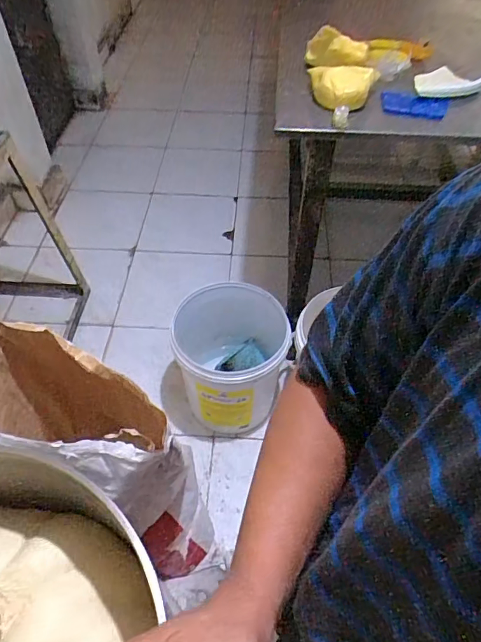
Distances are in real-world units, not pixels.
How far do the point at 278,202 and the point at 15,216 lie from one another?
1.225 m

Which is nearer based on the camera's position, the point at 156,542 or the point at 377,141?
the point at 377,141

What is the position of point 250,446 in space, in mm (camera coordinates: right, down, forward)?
(32, 383, 1398)

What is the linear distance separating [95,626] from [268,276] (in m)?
1.637

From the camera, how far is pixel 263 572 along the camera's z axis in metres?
0.293

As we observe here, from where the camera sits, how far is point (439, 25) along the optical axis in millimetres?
1046

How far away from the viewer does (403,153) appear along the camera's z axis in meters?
0.922

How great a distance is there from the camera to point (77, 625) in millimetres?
526

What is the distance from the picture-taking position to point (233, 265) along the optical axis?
1952 mm

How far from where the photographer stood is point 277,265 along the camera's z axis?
2038mm

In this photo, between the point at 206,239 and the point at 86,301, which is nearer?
the point at 86,301

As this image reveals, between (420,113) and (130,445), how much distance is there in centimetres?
79.7

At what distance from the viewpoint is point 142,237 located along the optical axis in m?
1.947

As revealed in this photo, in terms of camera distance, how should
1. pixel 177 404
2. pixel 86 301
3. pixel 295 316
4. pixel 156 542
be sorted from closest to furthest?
pixel 156 542 < pixel 295 316 < pixel 177 404 < pixel 86 301

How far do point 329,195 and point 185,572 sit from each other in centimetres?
98.2

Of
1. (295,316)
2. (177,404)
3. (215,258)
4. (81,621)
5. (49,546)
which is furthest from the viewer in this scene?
(215,258)

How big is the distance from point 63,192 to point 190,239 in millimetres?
715

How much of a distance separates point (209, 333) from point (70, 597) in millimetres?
949

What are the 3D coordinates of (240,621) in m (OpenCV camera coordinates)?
(0.000, 0.173, 0.263)

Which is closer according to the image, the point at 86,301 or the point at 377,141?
the point at 377,141

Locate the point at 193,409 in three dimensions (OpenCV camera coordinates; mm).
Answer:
(-153, 290, 1491)

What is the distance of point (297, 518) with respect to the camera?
0.315m

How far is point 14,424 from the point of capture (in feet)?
2.966
